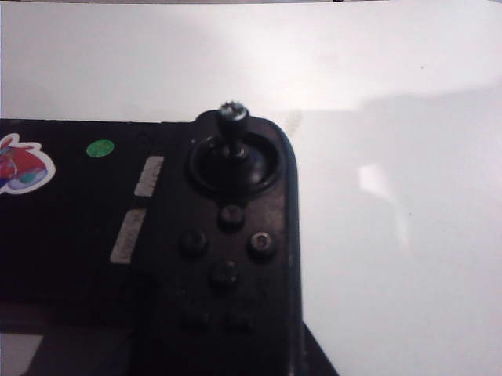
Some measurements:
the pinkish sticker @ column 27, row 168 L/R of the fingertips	Left.
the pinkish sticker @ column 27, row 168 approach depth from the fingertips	5 cm.
